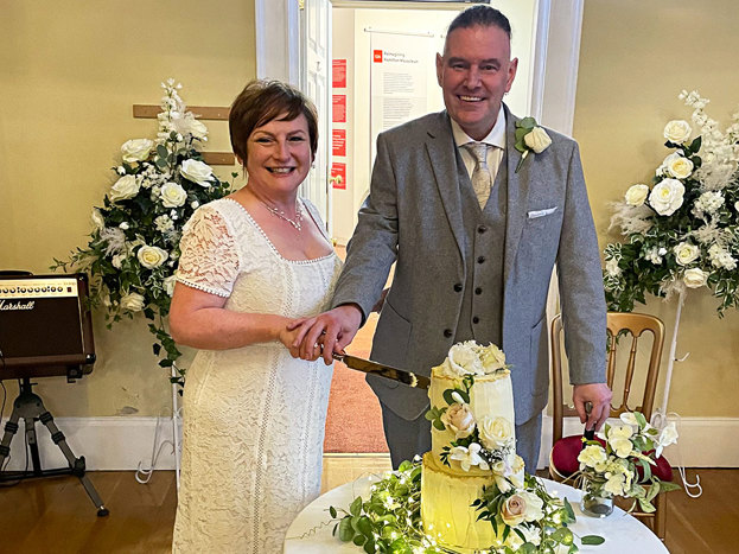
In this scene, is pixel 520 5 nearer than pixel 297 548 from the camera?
No

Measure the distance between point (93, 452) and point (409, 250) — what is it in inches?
84.5

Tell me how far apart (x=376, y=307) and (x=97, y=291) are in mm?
1502

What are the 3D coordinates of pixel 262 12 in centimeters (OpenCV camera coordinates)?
(-44, -108, 259)

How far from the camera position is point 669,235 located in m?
2.58

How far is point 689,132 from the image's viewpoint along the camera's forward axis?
8.43 feet

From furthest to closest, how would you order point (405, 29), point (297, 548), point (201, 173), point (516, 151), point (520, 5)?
point (405, 29) → point (520, 5) → point (201, 173) → point (516, 151) → point (297, 548)

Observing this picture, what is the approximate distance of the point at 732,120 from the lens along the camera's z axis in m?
2.75

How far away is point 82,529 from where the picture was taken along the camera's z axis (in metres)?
2.51

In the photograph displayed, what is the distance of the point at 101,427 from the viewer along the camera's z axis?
2.93 meters

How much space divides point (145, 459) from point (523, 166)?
231 centimetres

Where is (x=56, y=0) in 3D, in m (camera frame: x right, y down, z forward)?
(-1.26, -1.11, 2.54)

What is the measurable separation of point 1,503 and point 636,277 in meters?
2.86

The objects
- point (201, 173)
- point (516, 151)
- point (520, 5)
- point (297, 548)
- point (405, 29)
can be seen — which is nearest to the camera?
point (297, 548)

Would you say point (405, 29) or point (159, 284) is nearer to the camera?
point (159, 284)

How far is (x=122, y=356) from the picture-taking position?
289 centimetres

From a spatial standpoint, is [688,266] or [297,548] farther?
[688,266]

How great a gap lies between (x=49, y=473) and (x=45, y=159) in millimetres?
1399

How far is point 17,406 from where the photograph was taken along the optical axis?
8.45 ft

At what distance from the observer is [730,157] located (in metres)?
2.53

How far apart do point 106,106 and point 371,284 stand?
69.5 inches

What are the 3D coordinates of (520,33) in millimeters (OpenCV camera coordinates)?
(709, -1144, 2983)

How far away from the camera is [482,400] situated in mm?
1049
